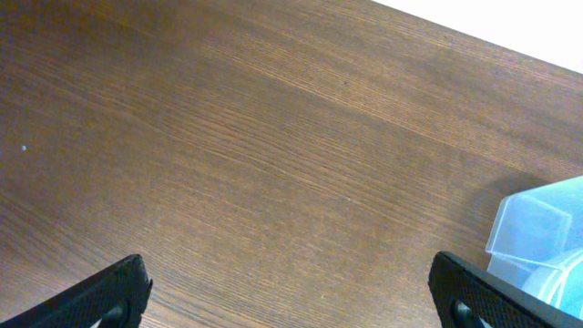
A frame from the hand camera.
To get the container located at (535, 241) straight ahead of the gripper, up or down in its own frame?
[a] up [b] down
b
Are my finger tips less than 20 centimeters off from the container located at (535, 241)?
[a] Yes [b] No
b
